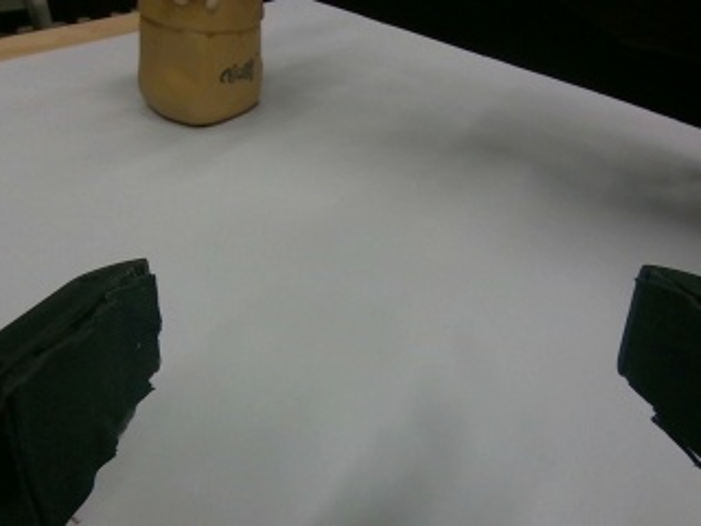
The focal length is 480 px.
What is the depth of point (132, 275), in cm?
8.3
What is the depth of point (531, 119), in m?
0.400
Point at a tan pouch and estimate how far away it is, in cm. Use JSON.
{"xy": [200, 69], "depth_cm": 28.7}
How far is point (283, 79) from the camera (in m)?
0.392
